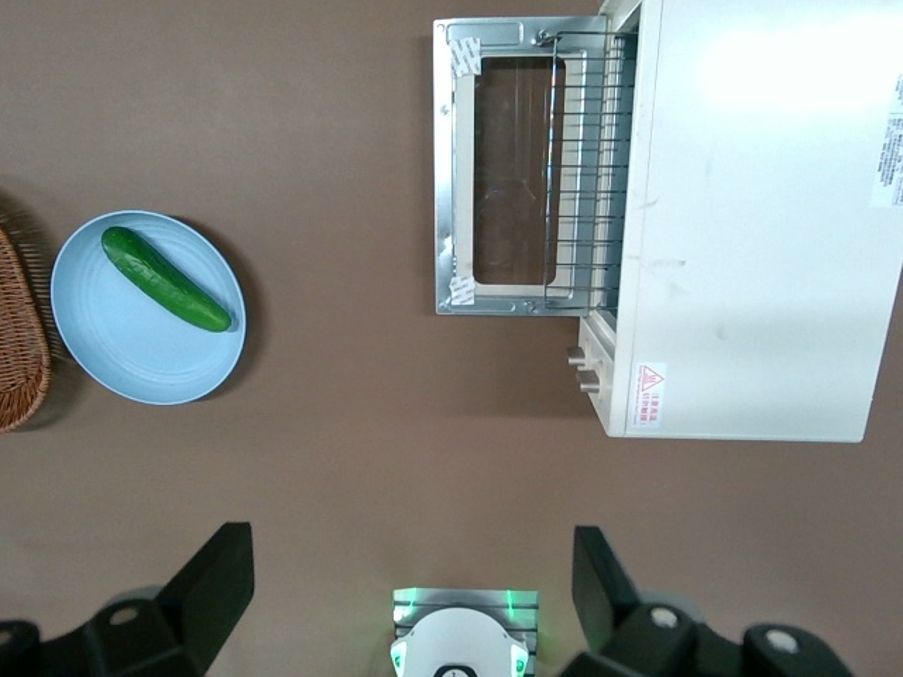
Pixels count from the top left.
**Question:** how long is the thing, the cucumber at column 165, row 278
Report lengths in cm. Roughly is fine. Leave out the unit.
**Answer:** 16

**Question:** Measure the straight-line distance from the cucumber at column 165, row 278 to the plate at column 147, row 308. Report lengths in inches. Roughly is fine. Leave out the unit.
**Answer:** 3

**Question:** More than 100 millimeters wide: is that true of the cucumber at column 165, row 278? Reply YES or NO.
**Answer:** NO

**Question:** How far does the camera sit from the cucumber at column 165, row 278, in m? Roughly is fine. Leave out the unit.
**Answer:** 0.59

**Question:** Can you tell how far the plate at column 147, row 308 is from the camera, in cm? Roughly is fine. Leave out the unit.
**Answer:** 63

